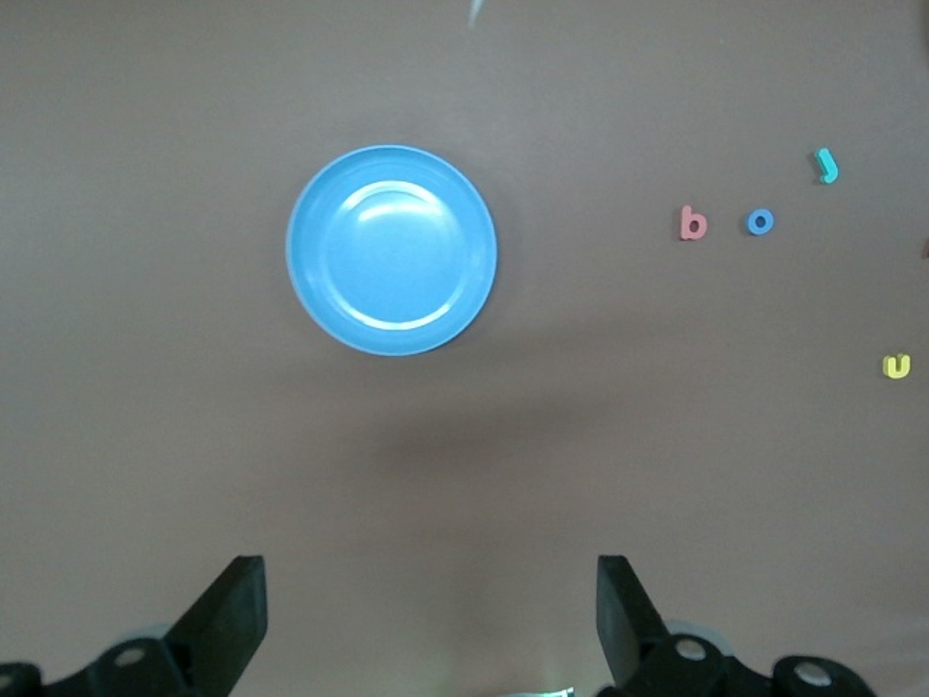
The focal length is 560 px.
What is the depth value of the blue plate? Tell me briefly.
Depth: 54.4 cm.
How wide is the blue plate from the gripper's point of view? Answer in a sentence.
It measures about 19.9 cm.
